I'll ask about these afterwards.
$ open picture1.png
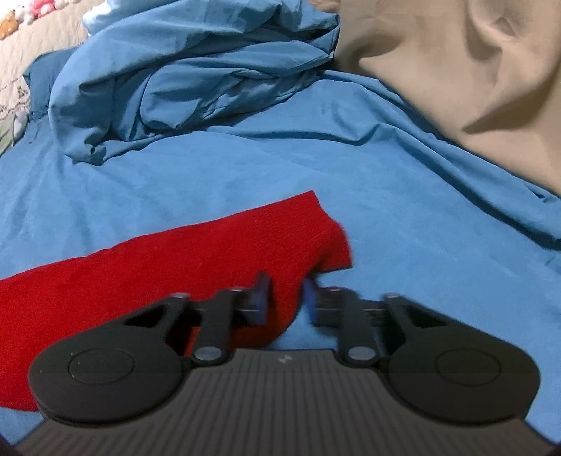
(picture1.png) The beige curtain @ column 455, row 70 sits 10 inches from the camera.
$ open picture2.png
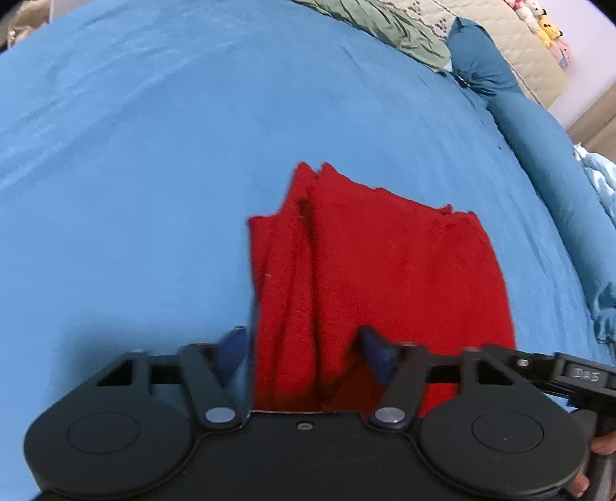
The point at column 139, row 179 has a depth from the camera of 6 inches.
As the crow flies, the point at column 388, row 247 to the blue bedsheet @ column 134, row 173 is 7 inches.
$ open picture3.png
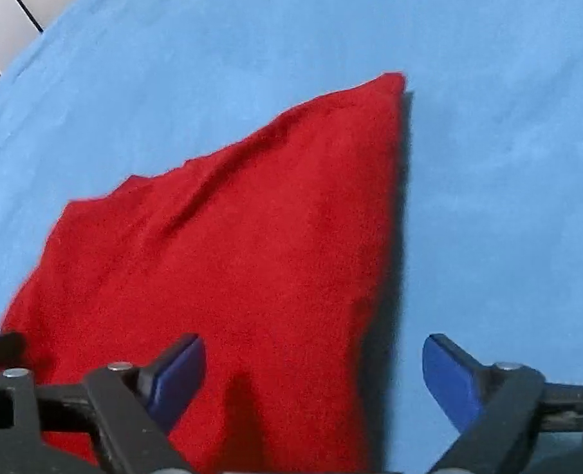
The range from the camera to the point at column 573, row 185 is 7 inches.
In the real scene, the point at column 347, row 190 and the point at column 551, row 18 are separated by 8 inches, point to point.
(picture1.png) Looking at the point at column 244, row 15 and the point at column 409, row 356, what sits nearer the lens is the point at column 409, row 356.
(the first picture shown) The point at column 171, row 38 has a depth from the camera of 10 inches.
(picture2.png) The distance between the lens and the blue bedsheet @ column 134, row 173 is 6 inches.
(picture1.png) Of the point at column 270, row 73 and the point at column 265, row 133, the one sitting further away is the point at column 270, row 73.
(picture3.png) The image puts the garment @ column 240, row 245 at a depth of 8 inches.
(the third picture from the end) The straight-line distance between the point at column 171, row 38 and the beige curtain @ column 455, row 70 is 15 inches.
